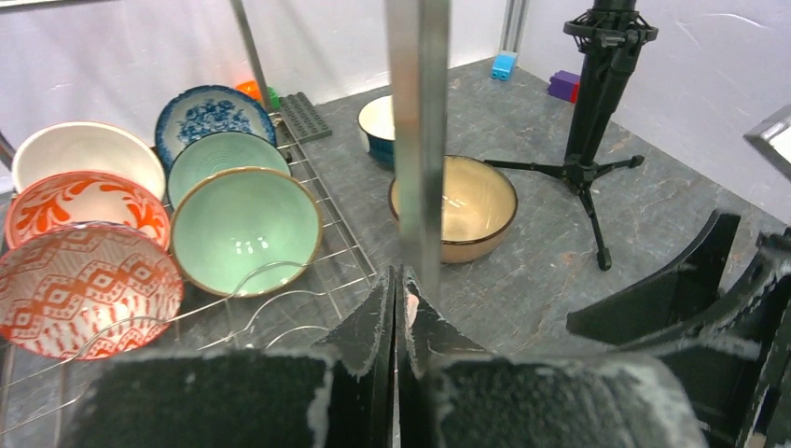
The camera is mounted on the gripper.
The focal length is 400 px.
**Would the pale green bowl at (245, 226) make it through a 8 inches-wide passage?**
Yep

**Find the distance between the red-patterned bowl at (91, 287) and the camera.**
13.0 inches

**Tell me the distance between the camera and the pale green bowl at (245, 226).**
14.0 inches

